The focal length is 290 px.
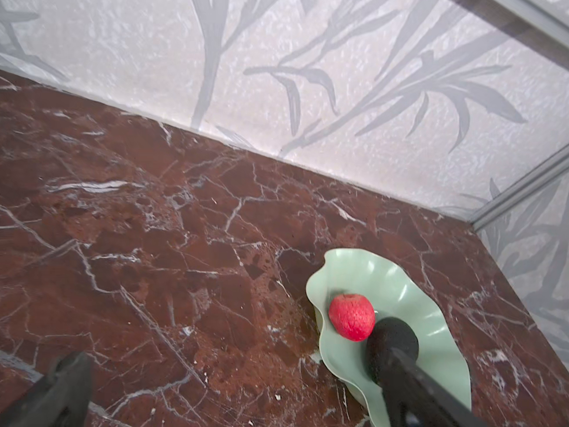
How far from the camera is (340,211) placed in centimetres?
62.6

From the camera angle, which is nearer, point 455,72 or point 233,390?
point 233,390

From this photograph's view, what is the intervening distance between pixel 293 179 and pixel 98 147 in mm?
369

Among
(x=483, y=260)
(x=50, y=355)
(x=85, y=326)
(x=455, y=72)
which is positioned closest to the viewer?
(x=50, y=355)

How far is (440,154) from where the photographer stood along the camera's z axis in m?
0.749

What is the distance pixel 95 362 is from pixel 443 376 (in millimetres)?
421

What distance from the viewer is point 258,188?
1.784 feet

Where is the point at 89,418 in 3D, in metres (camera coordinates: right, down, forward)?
(-0.175, 0.171, 0.243)

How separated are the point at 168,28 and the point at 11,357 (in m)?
0.470

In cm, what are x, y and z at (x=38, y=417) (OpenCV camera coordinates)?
(-6.0, 4.6, 6.4)

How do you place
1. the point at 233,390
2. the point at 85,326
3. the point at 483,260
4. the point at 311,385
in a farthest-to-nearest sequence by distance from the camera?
the point at 483,260, the point at 311,385, the point at 233,390, the point at 85,326

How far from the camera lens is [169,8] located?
43.3 centimetres

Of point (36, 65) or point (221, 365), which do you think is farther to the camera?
point (36, 65)

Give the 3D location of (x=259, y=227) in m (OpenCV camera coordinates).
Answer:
(-0.046, 0.021, 0.487)

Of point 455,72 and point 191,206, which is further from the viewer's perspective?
point 455,72

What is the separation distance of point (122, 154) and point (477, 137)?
75.0 cm

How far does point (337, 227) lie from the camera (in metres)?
0.590

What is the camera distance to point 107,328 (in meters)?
0.288

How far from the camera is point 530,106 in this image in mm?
694

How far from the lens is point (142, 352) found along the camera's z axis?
0.294m

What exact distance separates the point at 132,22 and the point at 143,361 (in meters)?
0.473

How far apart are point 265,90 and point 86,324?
1.528 feet

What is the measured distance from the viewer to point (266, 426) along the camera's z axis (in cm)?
32.0
